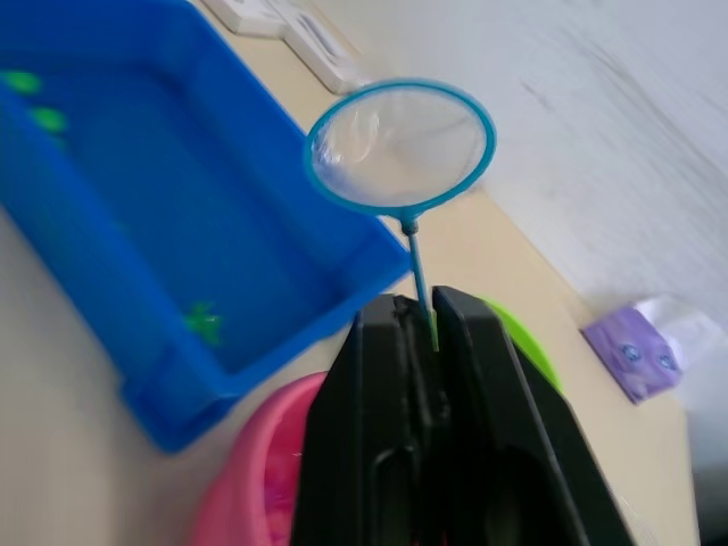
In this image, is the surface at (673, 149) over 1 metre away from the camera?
no
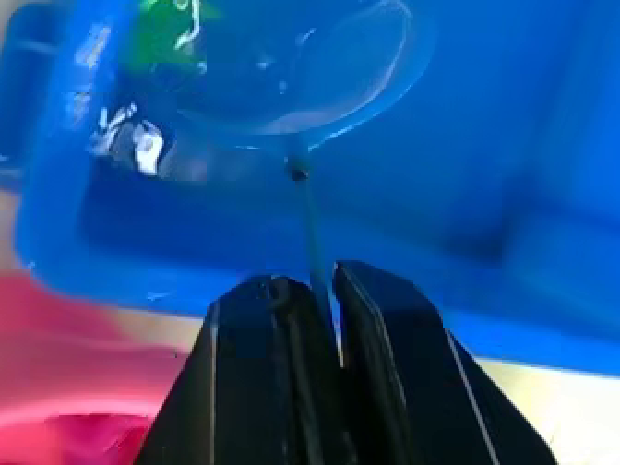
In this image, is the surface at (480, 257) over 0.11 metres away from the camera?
yes
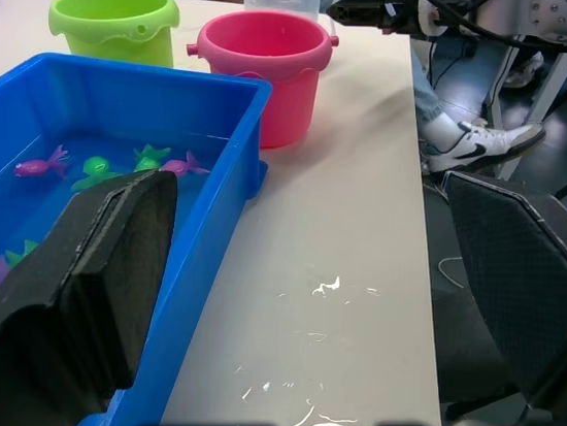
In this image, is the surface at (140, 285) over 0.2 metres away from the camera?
no
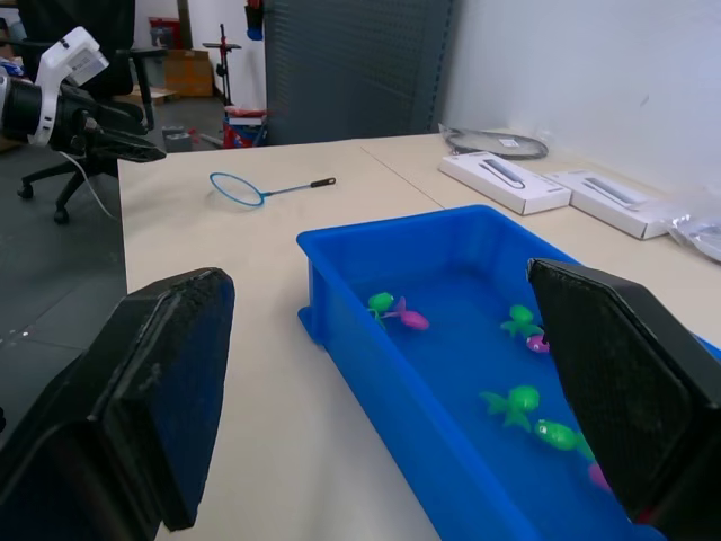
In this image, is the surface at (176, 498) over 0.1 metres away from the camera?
no
